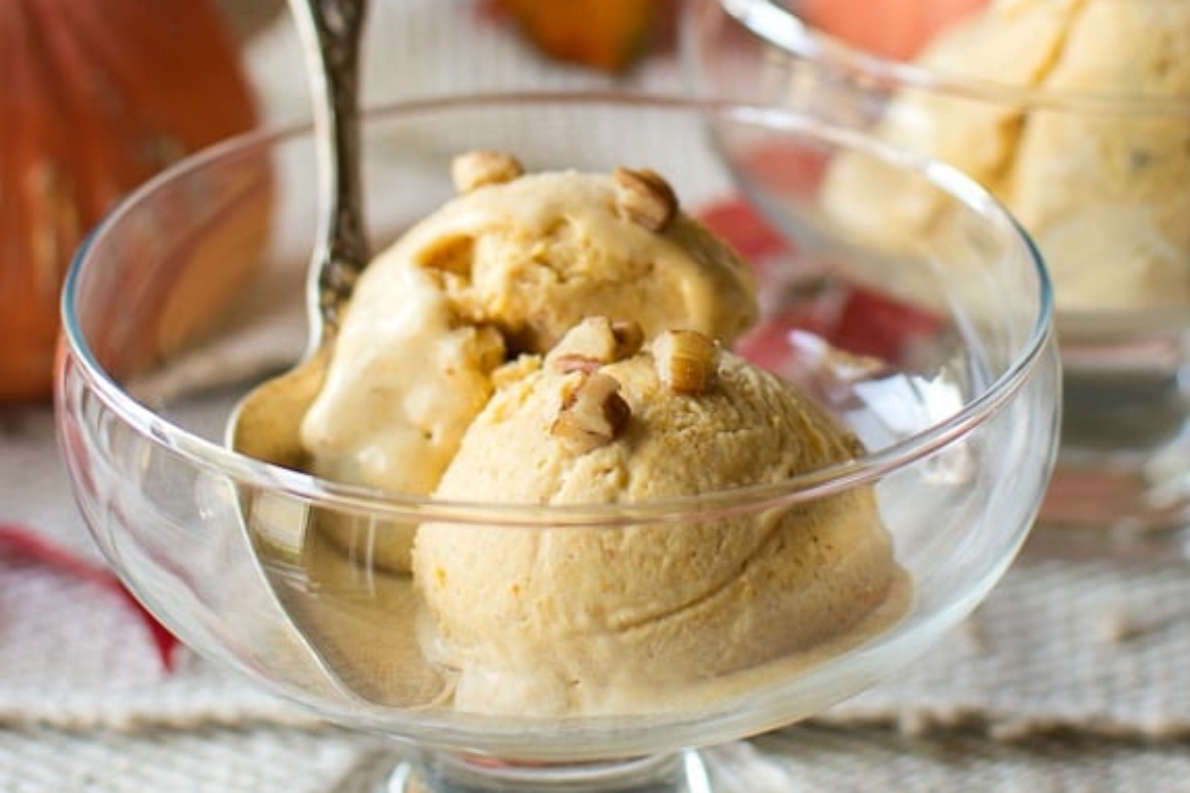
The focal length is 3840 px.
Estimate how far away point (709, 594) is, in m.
0.409
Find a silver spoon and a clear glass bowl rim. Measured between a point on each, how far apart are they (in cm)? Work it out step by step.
Silver spoon: pixel (268, 416), depth ≈ 44.4 cm
Clear glass bowl rim: pixel (555, 511), depth ≈ 39.3 cm
Difference in the image plane ≈ 3.5 cm
Depth difference = 44.4 - 39.3 = 5.1 cm
Distance = sqrt(difference in the image plane^2 + depth difference^2) = sqrt(3.5^2 + 5.1^2) = 6.2 cm
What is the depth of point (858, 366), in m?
0.476
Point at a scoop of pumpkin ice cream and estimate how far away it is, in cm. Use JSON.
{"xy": [1124, 138], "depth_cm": 49.8}
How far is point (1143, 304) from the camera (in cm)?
50.8
